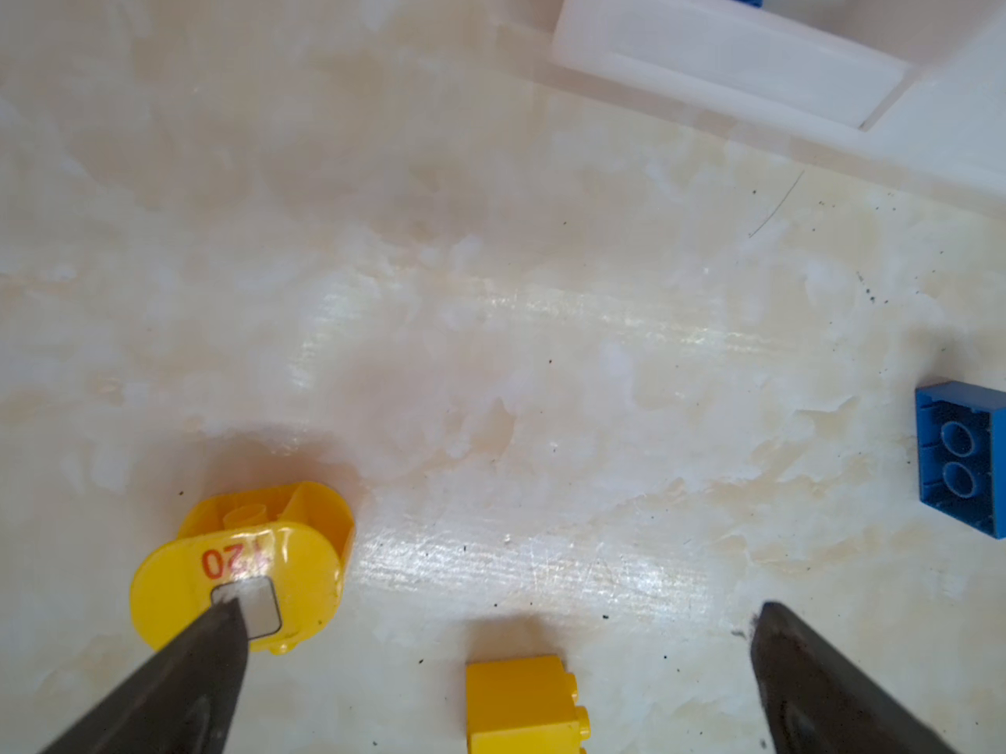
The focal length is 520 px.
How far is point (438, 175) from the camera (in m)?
0.187
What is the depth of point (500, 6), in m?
0.183
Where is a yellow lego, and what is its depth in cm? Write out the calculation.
Position in the image: (526, 720)
Edge pixels: (468, 733), (589, 730)
Size in pixels = √((589 − 468)² + (733 − 730)²) = 121 px
Actual size ≈ 4.3 cm
Depth = focal length × actual size ÷ size in pixels = 520 × 4.3 ÷ 121 = 18.5 cm
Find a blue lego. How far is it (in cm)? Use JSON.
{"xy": [979, 427], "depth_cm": 19.7}
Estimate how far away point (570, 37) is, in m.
0.154
